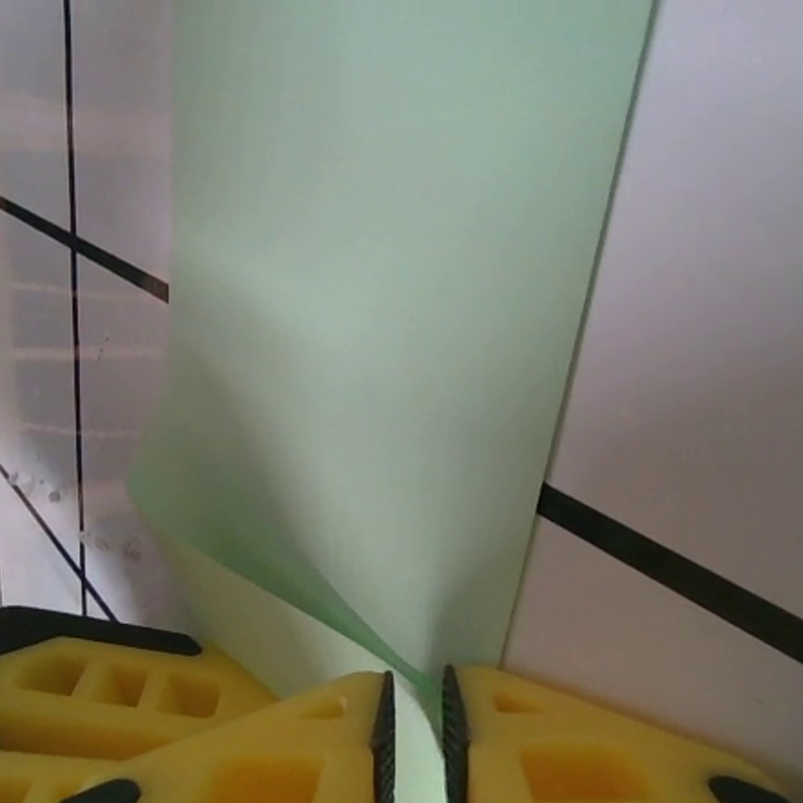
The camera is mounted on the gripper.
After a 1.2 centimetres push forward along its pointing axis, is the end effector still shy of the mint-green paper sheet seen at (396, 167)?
Yep.
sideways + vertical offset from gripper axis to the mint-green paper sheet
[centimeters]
Left by 0.3 centimetres / up by 6.3 centimetres.
